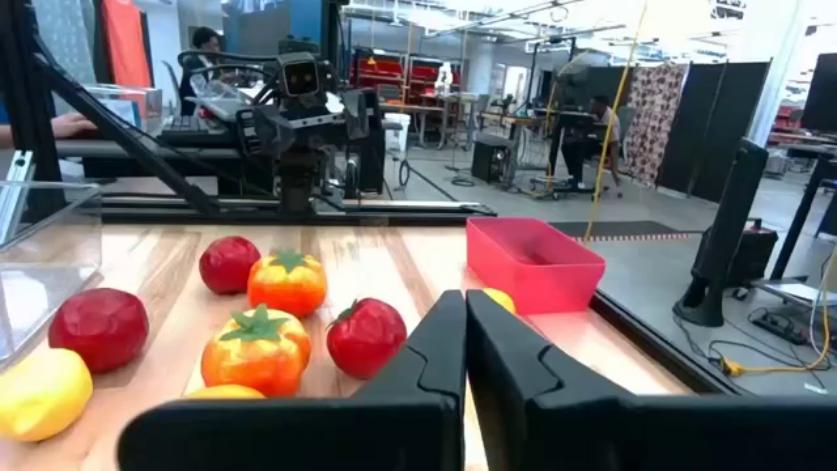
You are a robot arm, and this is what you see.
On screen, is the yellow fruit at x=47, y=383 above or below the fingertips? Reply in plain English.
In the camera image, the yellow fruit at x=47, y=383 is below the fingertips.

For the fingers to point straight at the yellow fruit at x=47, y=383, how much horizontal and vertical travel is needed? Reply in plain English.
0.26 m left and 0.13 m down to line up with the yellow fruit at x=47, y=383.

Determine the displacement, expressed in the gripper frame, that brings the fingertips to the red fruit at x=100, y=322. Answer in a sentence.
The fingertips need to go 0.27 m left, 0.12 m down and 0.19 m forward.

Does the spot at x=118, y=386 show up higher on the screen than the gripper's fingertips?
No.

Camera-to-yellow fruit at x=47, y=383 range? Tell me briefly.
Close to 0.28 m.

